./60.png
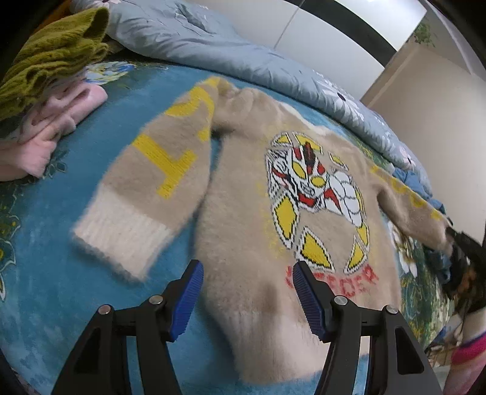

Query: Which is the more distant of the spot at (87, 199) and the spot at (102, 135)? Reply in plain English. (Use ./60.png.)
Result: I'd go with the spot at (102, 135).
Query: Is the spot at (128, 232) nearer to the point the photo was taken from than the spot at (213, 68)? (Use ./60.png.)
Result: yes
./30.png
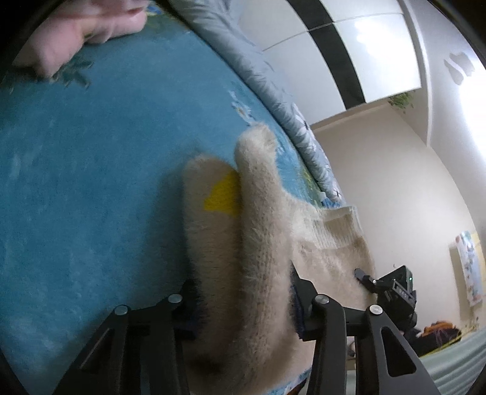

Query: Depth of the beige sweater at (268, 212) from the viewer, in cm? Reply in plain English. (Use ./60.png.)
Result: About 19.6 centimetres from the camera.
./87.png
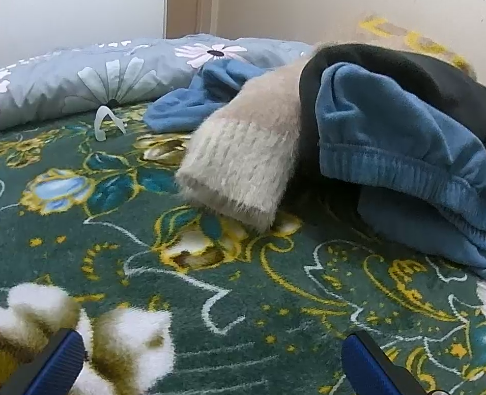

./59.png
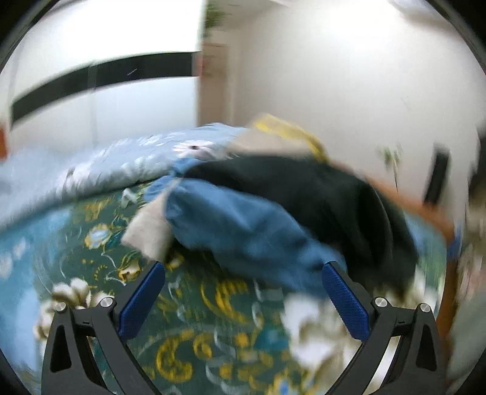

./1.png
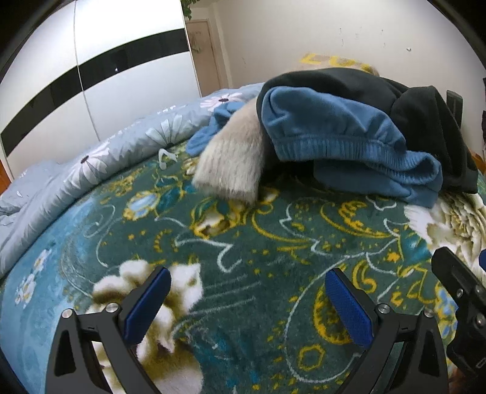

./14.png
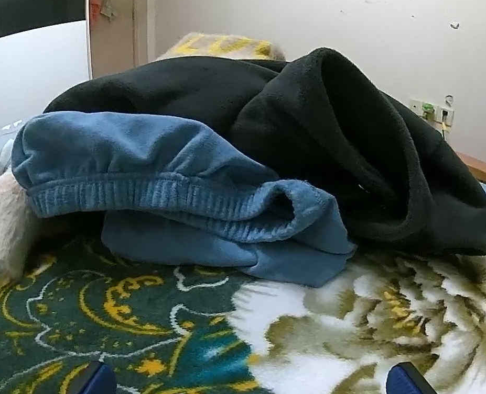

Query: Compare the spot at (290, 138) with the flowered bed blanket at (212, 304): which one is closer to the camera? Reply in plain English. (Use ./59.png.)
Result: That would be the flowered bed blanket at (212, 304).
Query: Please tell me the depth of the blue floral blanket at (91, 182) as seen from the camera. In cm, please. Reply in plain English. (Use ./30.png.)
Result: Around 8.5 centimetres.
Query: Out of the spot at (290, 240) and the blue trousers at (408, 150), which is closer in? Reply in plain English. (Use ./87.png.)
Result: The blue trousers at (408, 150).
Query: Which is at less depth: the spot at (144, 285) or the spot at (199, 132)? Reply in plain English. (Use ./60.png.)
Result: Going with the spot at (144, 285).
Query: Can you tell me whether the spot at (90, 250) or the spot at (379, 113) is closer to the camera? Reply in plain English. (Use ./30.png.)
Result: The spot at (90, 250).
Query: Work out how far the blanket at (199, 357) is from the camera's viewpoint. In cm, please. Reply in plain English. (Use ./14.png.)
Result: About 14.6 centimetres from the camera.
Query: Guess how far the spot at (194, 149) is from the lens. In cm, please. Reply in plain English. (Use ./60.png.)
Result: Around 17.5 centimetres.
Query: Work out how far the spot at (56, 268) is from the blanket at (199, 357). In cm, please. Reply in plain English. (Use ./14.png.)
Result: 14.9 centimetres
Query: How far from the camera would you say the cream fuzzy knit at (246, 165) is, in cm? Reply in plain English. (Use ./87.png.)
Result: Its depth is about 19.4 centimetres.
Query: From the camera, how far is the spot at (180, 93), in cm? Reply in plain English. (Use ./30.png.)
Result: The depth is 19.3 centimetres.
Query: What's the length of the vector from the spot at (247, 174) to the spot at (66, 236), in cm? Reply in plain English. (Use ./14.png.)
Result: It comes to 17.4 centimetres.
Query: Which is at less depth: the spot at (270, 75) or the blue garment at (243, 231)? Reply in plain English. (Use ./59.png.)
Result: Looks like the blue garment at (243, 231).
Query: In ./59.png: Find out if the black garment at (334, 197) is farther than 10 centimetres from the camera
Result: yes
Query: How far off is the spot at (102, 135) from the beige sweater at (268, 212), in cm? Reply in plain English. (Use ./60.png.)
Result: It comes to 23.9 centimetres.
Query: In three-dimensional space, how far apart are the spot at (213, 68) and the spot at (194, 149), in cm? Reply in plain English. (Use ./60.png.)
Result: About 39.9 centimetres apart.
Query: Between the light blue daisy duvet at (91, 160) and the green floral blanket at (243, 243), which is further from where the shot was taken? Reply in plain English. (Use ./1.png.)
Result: The more distant is the light blue daisy duvet.
